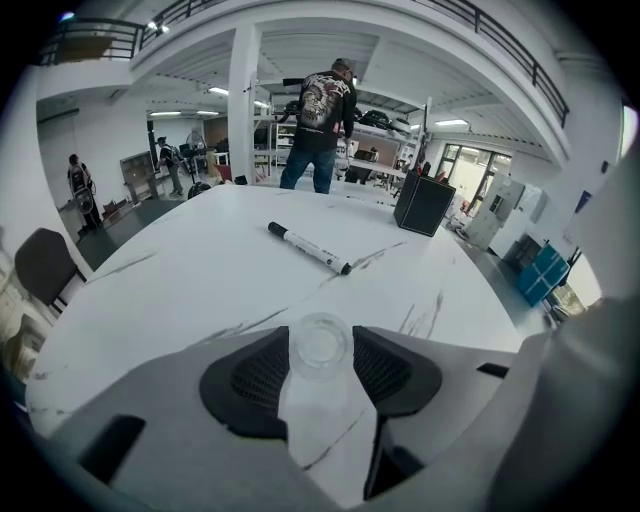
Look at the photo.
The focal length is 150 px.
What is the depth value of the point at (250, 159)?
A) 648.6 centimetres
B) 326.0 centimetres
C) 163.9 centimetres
C) 163.9 centimetres
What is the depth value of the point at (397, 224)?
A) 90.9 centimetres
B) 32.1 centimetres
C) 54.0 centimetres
B) 32.1 centimetres
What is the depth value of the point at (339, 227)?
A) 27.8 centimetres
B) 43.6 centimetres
A) 27.8 centimetres
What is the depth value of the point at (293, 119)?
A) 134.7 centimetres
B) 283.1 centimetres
A) 134.7 centimetres
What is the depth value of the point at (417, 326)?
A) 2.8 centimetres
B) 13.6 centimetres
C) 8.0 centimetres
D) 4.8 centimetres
B) 13.6 centimetres
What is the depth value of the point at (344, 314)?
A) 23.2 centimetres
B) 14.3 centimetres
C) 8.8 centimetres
B) 14.3 centimetres
